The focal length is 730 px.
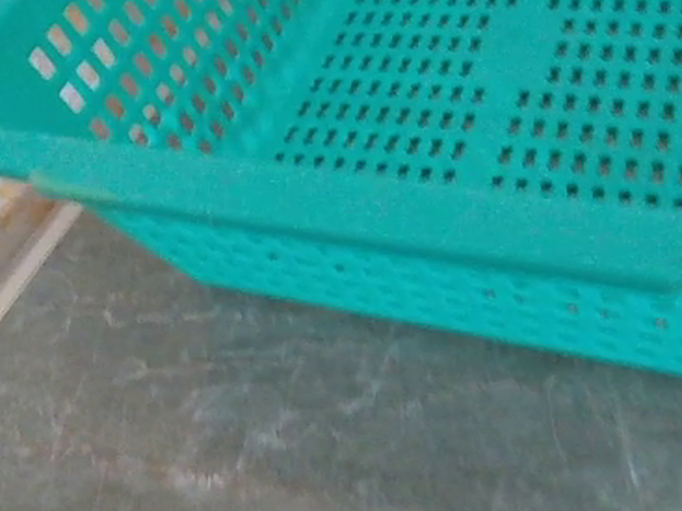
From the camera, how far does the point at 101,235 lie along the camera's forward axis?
0.308 metres

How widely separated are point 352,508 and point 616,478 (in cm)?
7.7

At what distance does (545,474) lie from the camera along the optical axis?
0.676ft

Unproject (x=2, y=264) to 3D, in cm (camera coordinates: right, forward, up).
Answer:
(-17.1, 37.0, -0.5)

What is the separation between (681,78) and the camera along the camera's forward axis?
27.9 cm

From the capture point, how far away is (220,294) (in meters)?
0.273

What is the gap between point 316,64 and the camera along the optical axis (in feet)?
1.096

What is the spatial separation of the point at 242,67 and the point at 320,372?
5.60 inches

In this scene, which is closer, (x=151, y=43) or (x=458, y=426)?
(x=458, y=426)

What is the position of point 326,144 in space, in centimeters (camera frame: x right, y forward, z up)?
(-0.6, 30.6, 4.5)

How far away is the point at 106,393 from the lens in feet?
0.845

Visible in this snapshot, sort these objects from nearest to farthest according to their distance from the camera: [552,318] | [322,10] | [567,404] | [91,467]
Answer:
[552,318]
[567,404]
[91,467]
[322,10]

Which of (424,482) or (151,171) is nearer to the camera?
(151,171)

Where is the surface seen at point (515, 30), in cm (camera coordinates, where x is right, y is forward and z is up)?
(7.4, 31.6, 9.4)

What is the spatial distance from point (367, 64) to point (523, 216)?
213 millimetres

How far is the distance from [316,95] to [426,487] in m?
0.179

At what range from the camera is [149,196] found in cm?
15.8

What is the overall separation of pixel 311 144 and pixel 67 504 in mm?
165

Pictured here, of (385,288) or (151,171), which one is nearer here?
(151,171)

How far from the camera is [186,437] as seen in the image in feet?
0.784

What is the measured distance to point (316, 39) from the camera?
34.4 centimetres

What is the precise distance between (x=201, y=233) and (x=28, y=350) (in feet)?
0.348

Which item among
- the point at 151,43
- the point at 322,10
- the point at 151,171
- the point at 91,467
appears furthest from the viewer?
the point at 322,10
